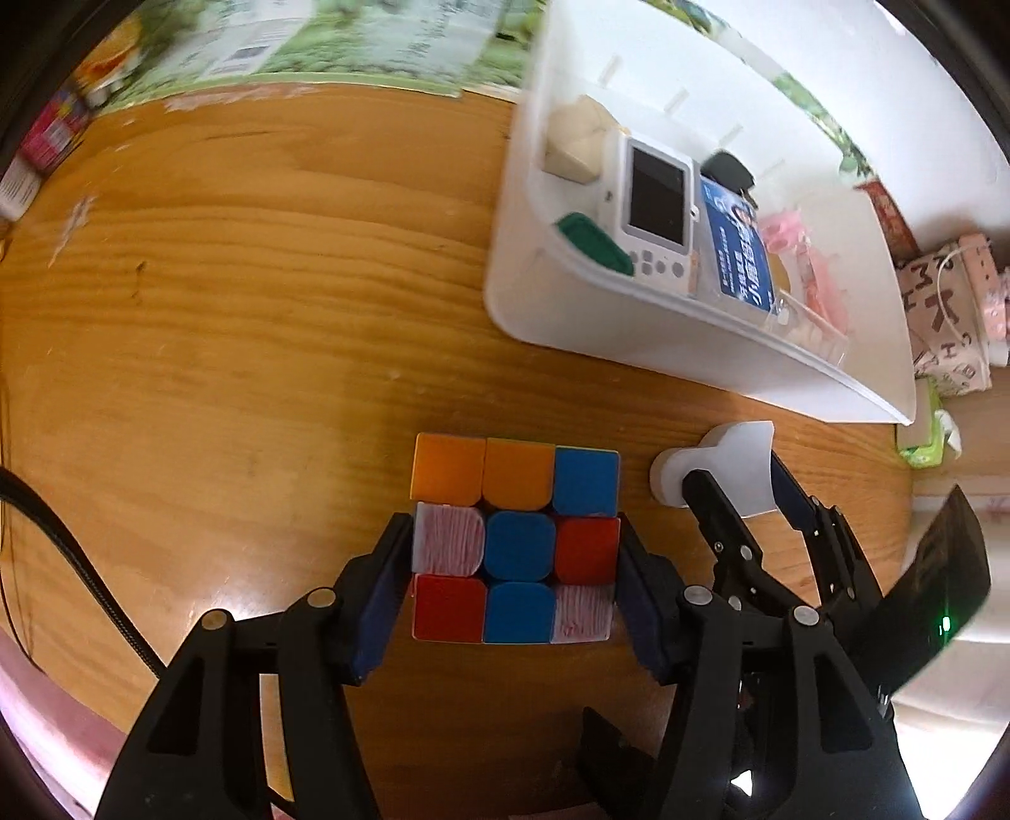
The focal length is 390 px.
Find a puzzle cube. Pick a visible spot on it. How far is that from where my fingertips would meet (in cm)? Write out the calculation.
Where the fingertips would meet: at (505, 522), depth: about 13.1 cm
Puzzle cube: at (515, 546), depth: about 9.1 cm
Ahead = object depth - fingertip depth = 9.1 - 13.1 = -4.0 cm
Right of the fingertips: about 0.3 cm
Down from the fingertips: about -0.4 cm
Straight-line distance = sqrt(ahead^2 + right^2 + down^2) = sqrt((-4.0)^2 + 0.3^2 + (-0.4)^2) = 4.0 cm
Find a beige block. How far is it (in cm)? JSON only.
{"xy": [578, 139], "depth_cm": 16.4}
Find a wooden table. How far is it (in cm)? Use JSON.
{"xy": [253, 316], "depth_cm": 13.4}
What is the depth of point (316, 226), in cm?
14.3
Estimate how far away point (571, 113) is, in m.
0.162
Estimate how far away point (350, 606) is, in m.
0.070
